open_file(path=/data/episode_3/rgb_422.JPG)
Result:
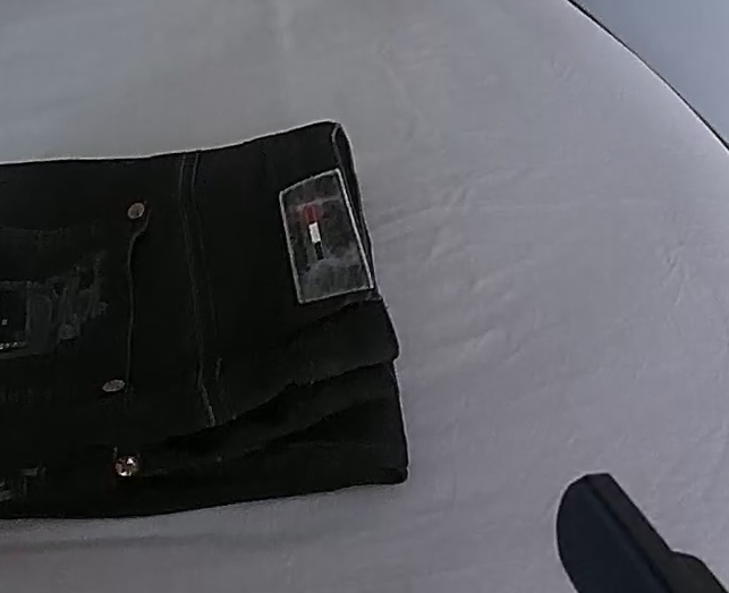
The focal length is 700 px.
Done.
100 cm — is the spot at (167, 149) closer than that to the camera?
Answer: yes
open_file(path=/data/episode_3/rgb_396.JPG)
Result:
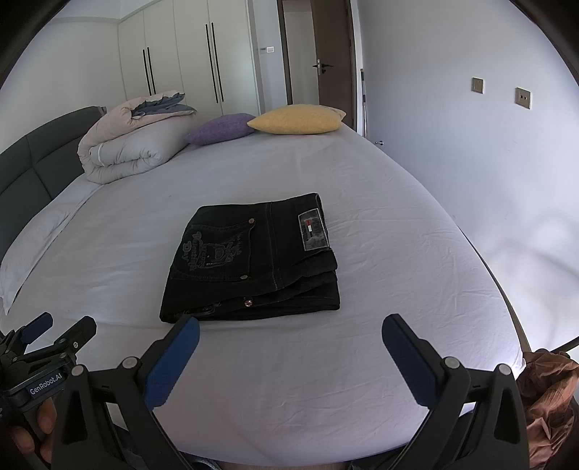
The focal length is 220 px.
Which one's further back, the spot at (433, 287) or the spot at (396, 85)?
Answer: Probably the spot at (396, 85).
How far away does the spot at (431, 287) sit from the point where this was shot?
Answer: I'd estimate 30.1 cm.
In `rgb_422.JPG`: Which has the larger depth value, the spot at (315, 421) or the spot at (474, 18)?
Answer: Looks like the spot at (474, 18).
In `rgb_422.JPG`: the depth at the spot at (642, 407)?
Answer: Maybe 33.9 cm.
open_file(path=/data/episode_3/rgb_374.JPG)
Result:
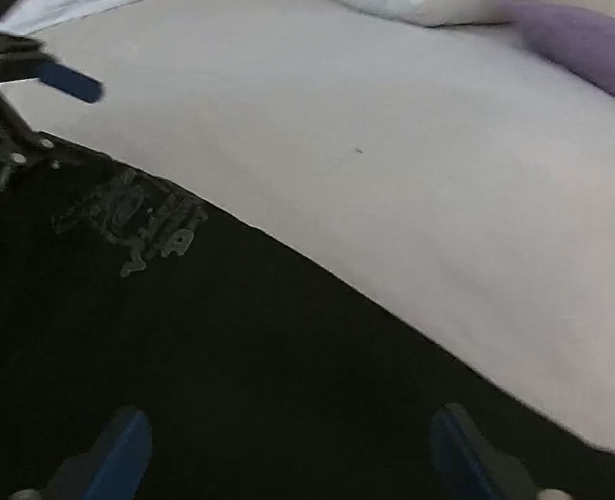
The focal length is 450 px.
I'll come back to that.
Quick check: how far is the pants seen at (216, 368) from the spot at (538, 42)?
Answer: Straight line: 86.9 cm.
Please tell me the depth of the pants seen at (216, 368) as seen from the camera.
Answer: Estimated at 21.1 cm.
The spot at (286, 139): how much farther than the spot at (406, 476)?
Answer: Roughly 21.4 cm farther from the camera.
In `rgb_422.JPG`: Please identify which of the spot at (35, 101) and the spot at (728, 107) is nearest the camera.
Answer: It looks like the spot at (35, 101) is nearer.
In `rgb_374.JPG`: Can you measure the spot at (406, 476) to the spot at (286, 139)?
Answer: Close to 29.8 cm.
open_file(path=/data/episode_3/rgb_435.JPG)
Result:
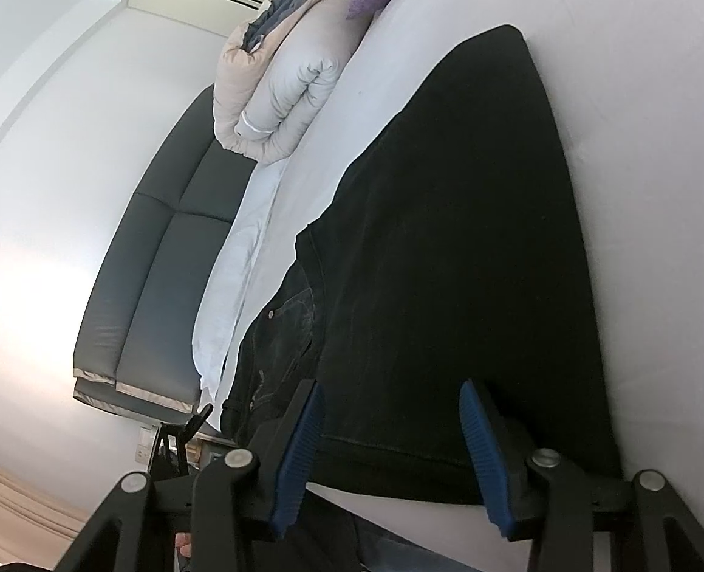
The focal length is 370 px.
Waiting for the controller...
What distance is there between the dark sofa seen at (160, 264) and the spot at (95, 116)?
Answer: Just about 131.2 cm.
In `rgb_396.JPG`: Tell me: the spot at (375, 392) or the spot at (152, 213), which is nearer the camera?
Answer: The spot at (375, 392).
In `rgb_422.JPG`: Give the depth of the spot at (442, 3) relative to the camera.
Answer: Roughly 77.2 cm.
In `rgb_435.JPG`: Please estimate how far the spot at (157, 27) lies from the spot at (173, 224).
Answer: They're about 198.4 cm apart.
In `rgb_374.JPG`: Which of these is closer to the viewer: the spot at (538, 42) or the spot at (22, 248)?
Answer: Pretty sure it's the spot at (22, 248).
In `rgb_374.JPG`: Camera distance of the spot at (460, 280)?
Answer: Maybe 27.8 cm.
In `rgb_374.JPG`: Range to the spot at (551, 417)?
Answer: The depth is 20.7 cm.
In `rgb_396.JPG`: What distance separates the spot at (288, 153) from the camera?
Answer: Its depth is about 83.2 cm.
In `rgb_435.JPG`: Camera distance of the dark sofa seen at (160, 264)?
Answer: The camera is 163.5 cm from the dark sofa seen at (160, 264).
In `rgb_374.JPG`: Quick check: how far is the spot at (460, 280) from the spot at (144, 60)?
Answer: It's about 49.3 cm.
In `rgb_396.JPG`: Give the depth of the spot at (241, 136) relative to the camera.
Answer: It's 116.6 cm away.
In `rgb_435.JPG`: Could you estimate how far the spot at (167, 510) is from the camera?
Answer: It's 7.0 cm away.
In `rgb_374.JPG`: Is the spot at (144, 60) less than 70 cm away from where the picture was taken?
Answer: yes
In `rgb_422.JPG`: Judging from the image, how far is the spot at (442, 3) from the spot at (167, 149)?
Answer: Straight line: 40.1 cm.
